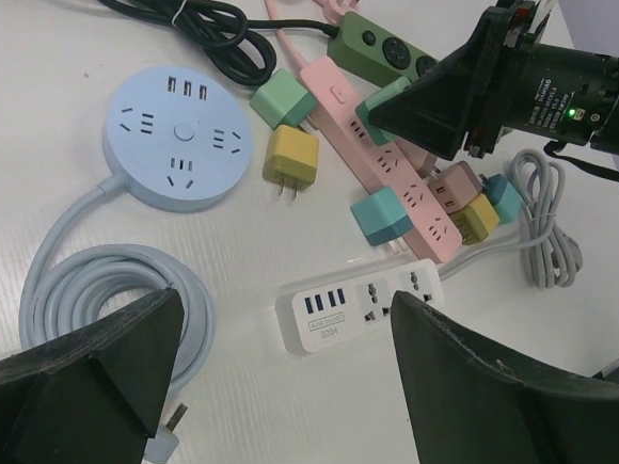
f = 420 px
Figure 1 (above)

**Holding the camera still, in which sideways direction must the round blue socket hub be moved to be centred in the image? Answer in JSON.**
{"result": "right"}

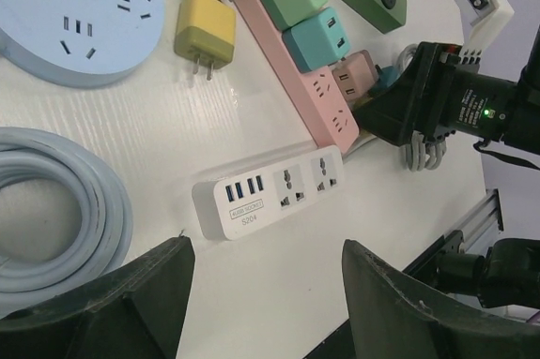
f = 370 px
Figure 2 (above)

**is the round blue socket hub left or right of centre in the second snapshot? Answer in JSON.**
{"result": "left"}

